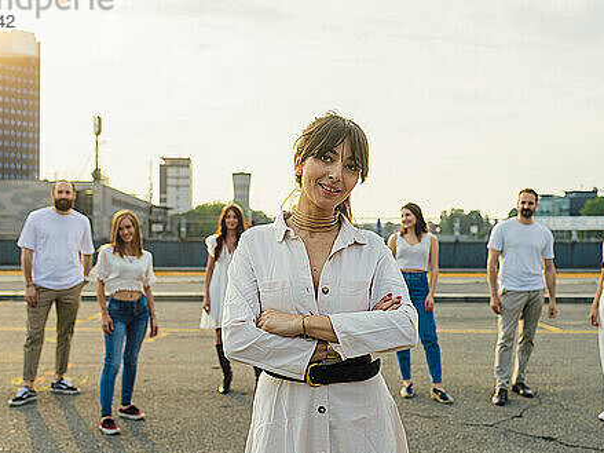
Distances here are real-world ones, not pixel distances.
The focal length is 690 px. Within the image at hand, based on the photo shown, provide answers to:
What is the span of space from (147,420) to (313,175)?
4.24 m

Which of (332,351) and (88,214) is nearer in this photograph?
(332,351)

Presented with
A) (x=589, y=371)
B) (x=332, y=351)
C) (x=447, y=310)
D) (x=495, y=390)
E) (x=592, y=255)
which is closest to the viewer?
(x=332, y=351)

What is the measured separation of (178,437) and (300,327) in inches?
141

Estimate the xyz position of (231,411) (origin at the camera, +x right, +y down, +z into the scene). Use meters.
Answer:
(-0.63, 1.66, 6.24)

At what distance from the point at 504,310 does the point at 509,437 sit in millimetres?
1630

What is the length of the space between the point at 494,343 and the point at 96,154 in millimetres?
29665

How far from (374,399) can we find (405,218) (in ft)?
16.2

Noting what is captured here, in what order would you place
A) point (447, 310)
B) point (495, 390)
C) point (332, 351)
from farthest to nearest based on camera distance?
point (447, 310) → point (495, 390) → point (332, 351)

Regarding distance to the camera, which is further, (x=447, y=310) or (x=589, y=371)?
(x=447, y=310)

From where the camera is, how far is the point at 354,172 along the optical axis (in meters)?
2.39

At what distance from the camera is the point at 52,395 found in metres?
6.80

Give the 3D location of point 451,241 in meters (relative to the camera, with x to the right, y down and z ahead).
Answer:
(6.69, 0.68, 30.70)

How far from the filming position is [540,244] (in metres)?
6.86

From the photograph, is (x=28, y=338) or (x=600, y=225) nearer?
(x=28, y=338)

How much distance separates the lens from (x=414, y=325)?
7.92 feet

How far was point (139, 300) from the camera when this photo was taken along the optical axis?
5985 millimetres

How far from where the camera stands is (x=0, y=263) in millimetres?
31700

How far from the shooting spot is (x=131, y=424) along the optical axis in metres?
5.82

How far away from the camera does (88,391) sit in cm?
699

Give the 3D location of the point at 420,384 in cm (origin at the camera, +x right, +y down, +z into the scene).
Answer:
(126, 169, 735)

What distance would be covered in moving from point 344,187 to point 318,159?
0.13m

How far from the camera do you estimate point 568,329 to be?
1166 centimetres
